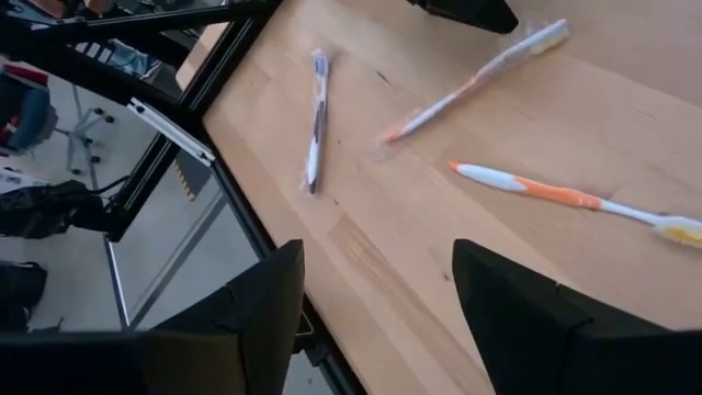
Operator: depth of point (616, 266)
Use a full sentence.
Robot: From where the picture was taken, point (616, 266) is about 9.3 inches away.
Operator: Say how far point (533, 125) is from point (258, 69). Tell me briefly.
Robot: The Euclidean distance from point (533, 125) to point (258, 69) measures 16.6 inches.
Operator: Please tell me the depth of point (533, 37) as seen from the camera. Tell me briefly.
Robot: The camera's distance to point (533, 37) comes out to 12.3 inches.
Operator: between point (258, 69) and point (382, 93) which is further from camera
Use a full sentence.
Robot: Of point (258, 69) and point (382, 93), the one farther from the camera is point (258, 69).
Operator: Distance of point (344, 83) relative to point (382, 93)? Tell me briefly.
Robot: From point (382, 93) to point (344, 83) it is 2.4 inches.
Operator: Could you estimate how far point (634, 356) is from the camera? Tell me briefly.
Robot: From the lens, point (634, 356) is about 1.9 inches away.
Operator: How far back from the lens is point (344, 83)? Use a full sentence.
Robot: From where the picture was taken, point (344, 83) is about 17.2 inches away.
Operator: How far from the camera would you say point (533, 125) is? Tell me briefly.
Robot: Measured from the camera, point (533, 125) is 11.5 inches away.
